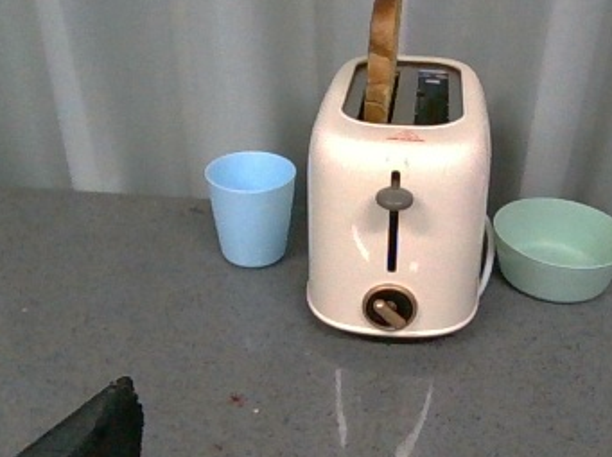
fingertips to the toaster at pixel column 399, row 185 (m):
0.382
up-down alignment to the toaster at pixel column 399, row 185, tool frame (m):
down 0.129
